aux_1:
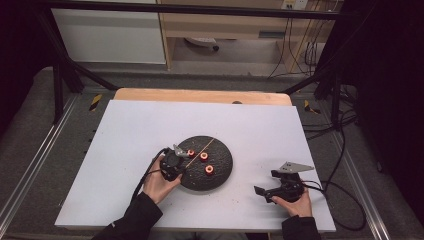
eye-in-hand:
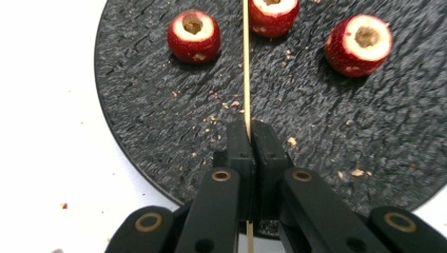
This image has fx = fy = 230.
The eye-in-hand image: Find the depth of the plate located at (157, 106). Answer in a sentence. Seen from the camera, the plate located at (157, 106) lies at a depth of 12.2 cm.
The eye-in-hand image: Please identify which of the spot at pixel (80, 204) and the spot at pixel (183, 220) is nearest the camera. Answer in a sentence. Weighing the spot at pixel (80, 204) against the spot at pixel (183, 220) for camera distance, the nearer is the spot at pixel (183, 220).
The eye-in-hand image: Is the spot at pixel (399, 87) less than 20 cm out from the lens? yes
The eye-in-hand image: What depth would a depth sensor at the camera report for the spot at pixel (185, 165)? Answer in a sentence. The range from the camera to the spot at pixel (185, 165) is 11.0 cm.
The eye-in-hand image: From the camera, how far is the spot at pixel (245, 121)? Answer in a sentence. The distance between the lens and the spot at pixel (245, 121) is 11.4 cm.
